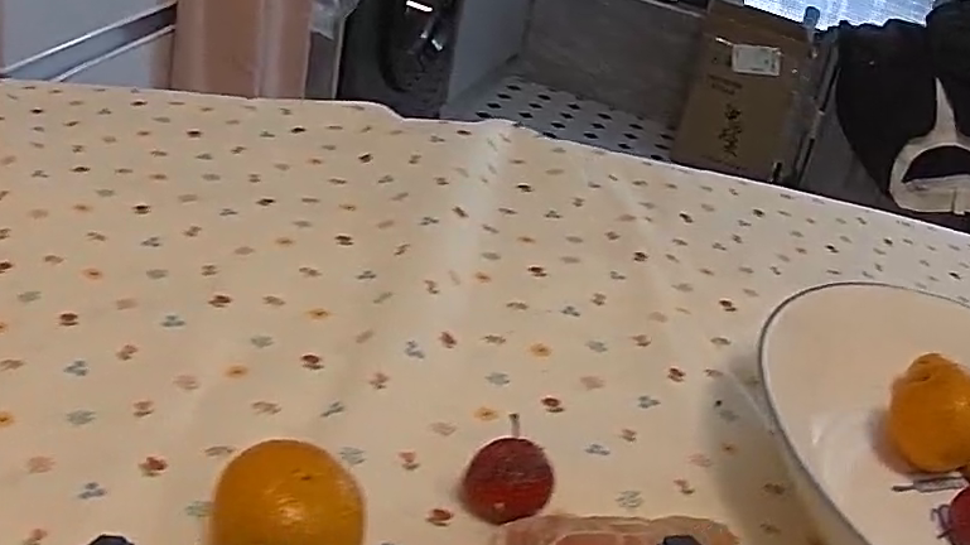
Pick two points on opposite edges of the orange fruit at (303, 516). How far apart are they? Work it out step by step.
True span: about 3.9 cm
Edge pixels: (213, 496), (363, 530)
Apparent span = sqrt((363 - 213)^2 + (530 - 496)^2) = 154 px
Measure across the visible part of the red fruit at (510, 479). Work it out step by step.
True span: about 2.7 cm
Edge pixels: (474, 513), (543, 450)
Apparent span = sqrt((543 - 474)^2 + (513 - 450)^2) = 93 px
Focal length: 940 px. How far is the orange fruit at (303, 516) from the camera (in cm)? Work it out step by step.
Distance from the camera = focal length * true span / apparent span = 940 * 3.9 / 154 = 23.8 cm
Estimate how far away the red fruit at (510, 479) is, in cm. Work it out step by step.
Distance from the camera = focal length * true span / apparent span = 940 * 2.7 / 93 = 27.3 cm
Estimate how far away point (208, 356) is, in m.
0.316
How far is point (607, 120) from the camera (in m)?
2.663
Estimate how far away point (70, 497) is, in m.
0.253
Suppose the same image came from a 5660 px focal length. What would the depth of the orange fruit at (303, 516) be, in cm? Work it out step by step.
Distance from the camera = focal length * true span / apparent span = 5660 * 3.9 / 154 = 143.3 cm
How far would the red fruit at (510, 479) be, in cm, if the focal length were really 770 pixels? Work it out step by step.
Distance from the camera = focal length * true span / apparent span = 770 * 2.7 / 93 = 22.4 cm
